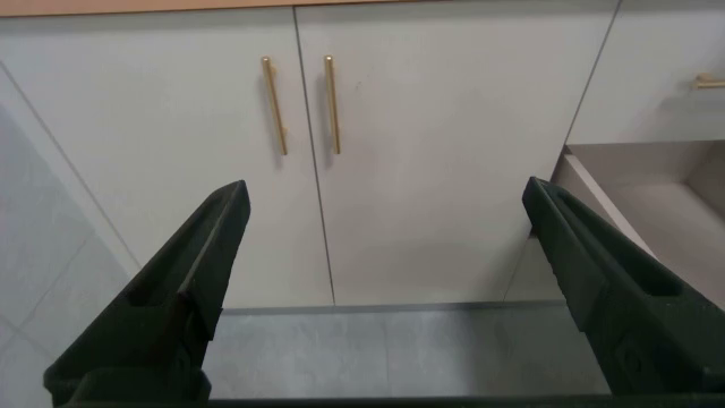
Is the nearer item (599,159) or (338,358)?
(599,159)

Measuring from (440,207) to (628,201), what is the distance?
1.267 feet

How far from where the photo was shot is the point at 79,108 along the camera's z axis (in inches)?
20.24

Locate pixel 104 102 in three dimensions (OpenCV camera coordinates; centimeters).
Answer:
(-35.7, -14.7, 50.8)

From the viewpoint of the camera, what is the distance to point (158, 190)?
614mm

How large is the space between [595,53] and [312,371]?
80.9 cm

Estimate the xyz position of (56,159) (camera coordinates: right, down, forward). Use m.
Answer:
(-0.474, -0.076, 0.565)

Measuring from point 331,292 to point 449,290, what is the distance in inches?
10.53

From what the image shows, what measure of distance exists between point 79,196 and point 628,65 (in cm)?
86.1

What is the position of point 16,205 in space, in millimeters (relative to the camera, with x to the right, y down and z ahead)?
(-490, -4, 517)

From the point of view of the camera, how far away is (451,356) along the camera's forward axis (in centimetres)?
87.1

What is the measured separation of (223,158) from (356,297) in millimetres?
436

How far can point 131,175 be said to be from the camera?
23.30 inches

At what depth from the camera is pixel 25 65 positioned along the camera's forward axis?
47.4 cm

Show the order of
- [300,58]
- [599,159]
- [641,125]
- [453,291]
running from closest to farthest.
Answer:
1. [300,58]
2. [641,125]
3. [599,159]
4. [453,291]

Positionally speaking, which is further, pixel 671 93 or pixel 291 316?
pixel 291 316

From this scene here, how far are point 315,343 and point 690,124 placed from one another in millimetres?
840

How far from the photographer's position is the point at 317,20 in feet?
1.447

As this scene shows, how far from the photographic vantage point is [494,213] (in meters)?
0.675

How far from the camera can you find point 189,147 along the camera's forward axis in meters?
0.560

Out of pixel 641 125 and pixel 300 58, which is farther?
pixel 641 125

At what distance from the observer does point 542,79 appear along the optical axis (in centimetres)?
50.1

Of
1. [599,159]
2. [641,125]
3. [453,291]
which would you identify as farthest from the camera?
[453,291]
